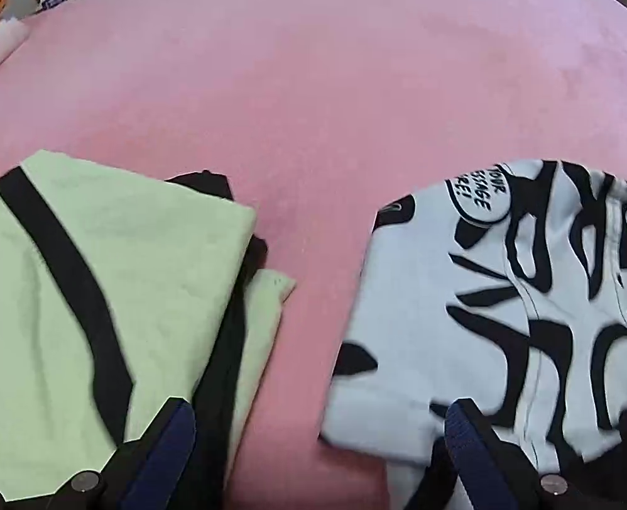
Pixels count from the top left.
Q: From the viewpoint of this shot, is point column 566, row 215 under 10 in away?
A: yep
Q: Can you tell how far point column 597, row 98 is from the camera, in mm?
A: approximately 296 mm
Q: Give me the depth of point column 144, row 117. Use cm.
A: approximately 31.8 cm
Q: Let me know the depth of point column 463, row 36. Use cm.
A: approximately 36.3 cm
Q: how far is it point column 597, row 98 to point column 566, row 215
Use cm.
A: approximately 22.8 cm
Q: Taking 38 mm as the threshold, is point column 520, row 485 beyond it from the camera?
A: yep
